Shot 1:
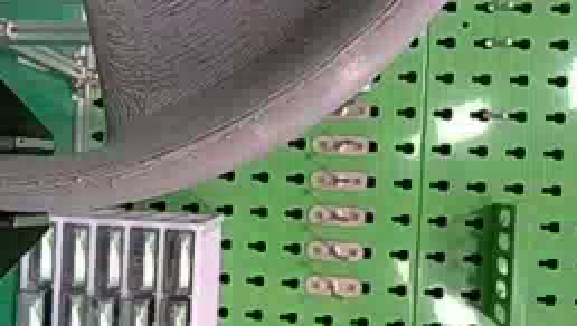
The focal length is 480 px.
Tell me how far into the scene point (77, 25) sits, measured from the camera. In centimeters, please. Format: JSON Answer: {"result_cm": 46.6}
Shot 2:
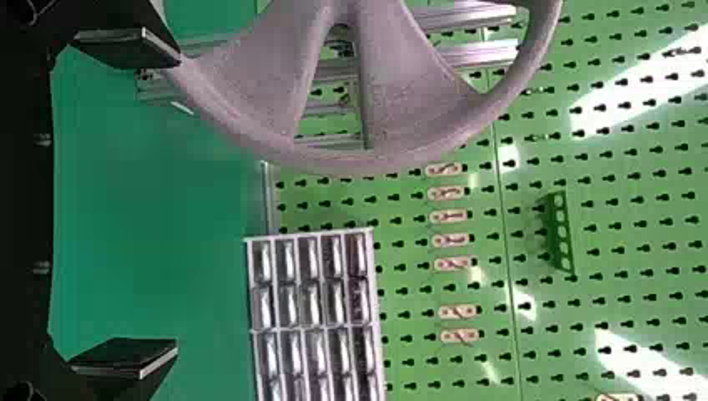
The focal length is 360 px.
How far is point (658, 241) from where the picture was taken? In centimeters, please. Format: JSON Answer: {"result_cm": 72.7}
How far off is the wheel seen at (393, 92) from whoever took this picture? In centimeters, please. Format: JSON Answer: {"result_cm": 24.6}
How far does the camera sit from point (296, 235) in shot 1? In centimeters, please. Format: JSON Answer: {"result_cm": 69.1}
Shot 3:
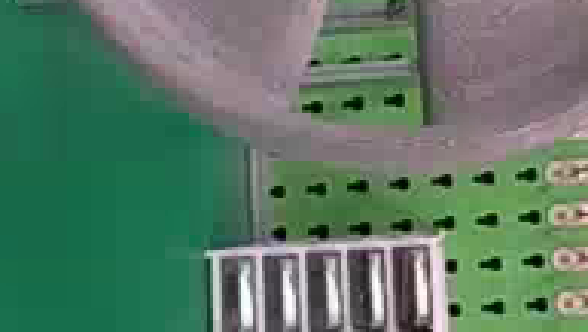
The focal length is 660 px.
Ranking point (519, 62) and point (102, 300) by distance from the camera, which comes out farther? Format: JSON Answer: {"result": "point (102, 300)"}
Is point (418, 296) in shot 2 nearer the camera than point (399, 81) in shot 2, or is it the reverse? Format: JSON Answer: {"result": "point (399, 81) in shot 2"}
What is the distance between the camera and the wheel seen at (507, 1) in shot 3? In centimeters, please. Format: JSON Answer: {"result_cm": 23.5}
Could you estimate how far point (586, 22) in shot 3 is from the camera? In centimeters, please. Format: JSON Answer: {"result_cm": 23.1}
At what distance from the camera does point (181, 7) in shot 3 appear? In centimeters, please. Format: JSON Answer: {"result_cm": 25.4}
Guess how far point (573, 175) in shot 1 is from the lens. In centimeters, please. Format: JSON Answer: {"result_cm": 68.8}
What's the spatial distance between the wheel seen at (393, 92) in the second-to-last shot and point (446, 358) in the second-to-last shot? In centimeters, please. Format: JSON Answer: {"result_cm": 66.1}
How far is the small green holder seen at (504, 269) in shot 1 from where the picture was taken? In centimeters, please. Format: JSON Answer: {"result_cm": 63.9}
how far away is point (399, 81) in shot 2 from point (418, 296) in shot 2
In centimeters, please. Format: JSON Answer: {"result_cm": 59.6}
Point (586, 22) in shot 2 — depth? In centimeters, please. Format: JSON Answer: {"result_cm": 76.3}
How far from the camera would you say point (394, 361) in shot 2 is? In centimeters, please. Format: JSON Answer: {"result_cm": 75.8}
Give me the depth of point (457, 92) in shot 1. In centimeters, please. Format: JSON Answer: {"result_cm": 69.6}
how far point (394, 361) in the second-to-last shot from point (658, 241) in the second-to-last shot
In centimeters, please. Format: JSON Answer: {"result_cm": 59.4}
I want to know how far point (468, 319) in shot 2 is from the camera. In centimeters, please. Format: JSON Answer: {"result_cm": 74.9}
